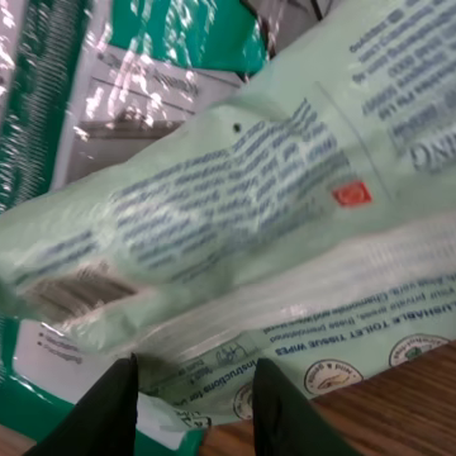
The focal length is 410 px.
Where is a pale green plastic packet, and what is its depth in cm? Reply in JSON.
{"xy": [355, 217], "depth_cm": 7.6}
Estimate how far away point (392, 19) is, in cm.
6.8
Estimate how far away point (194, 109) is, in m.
0.10
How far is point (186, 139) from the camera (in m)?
0.08
